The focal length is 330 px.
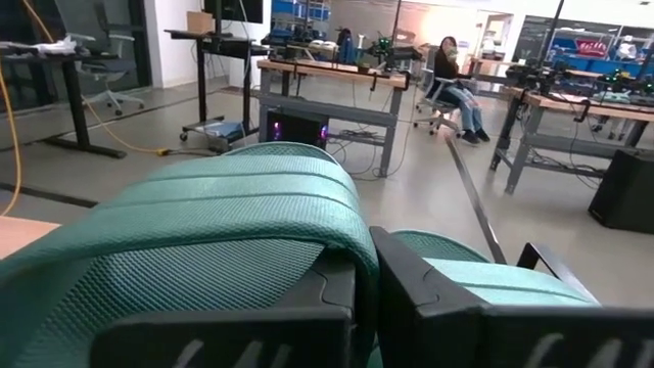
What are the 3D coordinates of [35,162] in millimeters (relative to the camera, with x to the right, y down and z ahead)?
(-2180, -164, 2383)

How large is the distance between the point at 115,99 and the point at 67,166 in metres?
1.525

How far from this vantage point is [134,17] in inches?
167.71

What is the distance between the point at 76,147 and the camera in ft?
8.709

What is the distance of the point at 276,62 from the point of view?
276.5 cm

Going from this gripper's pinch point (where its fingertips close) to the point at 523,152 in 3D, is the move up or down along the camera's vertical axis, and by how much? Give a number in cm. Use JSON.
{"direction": "up", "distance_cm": 28.5}

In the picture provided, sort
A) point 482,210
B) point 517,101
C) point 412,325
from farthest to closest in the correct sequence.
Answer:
point 517,101, point 482,210, point 412,325

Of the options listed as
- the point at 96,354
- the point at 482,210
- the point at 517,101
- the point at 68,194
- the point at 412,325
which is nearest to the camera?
the point at 96,354

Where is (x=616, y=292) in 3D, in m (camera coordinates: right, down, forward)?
(1.596, 0.612, 1.846)

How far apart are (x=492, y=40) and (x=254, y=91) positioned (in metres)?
3.049

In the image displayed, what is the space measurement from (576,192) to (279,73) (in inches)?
120.31

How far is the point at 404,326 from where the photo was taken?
65mm

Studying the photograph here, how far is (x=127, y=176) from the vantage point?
94.14 inches

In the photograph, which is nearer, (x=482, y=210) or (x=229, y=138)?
(x=482, y=210)

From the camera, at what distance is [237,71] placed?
5223 millimetres

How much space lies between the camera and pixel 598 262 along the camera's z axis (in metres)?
2.112

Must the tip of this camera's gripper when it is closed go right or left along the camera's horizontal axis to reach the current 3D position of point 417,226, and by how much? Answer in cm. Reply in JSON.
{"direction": "right", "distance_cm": 55.6}

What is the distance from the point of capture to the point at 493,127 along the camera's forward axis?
422.9 cm

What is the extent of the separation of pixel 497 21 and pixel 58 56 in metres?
4.432

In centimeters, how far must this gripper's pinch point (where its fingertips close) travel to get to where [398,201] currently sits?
245.5

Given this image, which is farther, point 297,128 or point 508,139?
point 508,139

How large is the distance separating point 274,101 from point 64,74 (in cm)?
154.5

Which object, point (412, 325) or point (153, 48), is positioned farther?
point (153, 48)

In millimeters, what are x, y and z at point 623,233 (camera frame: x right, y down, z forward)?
(2236, 379, 2521)

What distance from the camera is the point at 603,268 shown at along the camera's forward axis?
204.7 cm

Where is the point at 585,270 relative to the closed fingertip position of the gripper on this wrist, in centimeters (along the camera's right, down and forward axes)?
(153.3, 51.0, 190.0)

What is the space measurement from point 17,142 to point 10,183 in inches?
29.08
